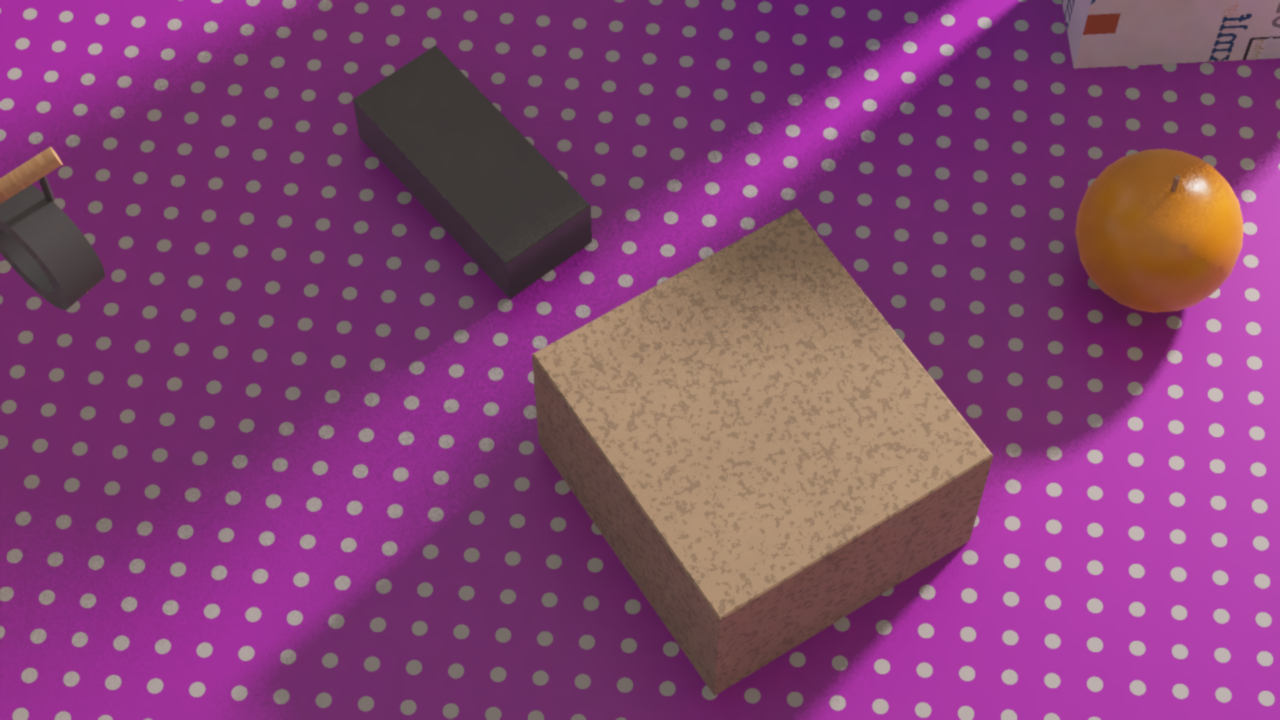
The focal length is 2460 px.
Input: depth from camera for the box at 758,448
Give it in centimetres. Digits only.
Output: 101.7
Input: Along the viewing direction, how far away is the block at 473,171? Give it in centimetres. Digits only.
Output: 114.5
Input: Is the spot at 965,680 more distant from the camera than 210 cm? Write 1 for yes and 0 for no.
Output: 0
Input: What depth does the camera see the spot at 461,152 at? Give it in centimetres. Digits only.
Output: 115.1
